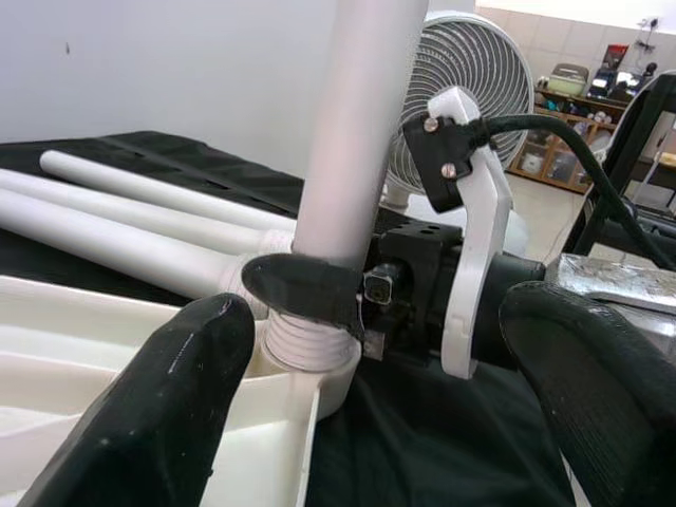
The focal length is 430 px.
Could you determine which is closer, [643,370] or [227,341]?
[643,370]

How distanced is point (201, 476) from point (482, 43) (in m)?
0.649

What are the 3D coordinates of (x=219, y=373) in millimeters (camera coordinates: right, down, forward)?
(-23, 22, 79)

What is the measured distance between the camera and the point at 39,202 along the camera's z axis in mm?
315

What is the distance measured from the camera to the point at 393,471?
205mm

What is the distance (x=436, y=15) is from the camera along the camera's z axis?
1.865 ft

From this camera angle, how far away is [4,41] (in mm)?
484

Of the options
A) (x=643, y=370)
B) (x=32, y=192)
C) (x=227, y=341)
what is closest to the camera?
(x=643, y=370)

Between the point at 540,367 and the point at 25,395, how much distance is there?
0.658ft

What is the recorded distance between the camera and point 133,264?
27.8 centimetres

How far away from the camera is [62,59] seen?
55.2cm

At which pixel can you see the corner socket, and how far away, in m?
(317, 370), 0.206 m

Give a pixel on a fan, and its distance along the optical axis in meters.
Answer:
[466, 74], 0.604 meters

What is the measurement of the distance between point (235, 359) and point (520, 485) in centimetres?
19.7

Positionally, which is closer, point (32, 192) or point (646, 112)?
point (32, 192)

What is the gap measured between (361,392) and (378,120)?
161 millimetres

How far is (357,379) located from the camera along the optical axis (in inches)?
10.30

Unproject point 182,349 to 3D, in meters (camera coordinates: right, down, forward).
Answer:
(-0.026, 0.016, 0.070)

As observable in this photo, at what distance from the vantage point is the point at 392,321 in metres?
0.185
